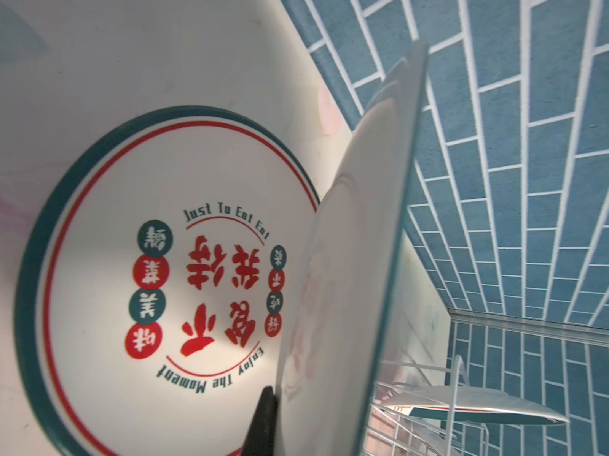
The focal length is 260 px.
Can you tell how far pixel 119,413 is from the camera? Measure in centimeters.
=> 9.9 centimeters
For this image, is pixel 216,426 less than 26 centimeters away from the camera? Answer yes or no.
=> yes
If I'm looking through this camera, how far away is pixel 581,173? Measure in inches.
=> 14.1 inches
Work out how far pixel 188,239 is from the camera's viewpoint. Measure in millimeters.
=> 142 millimeters
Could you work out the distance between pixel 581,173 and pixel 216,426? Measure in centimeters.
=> 48.4 centimeters
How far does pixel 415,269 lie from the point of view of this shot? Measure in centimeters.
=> 56.4 centimeters
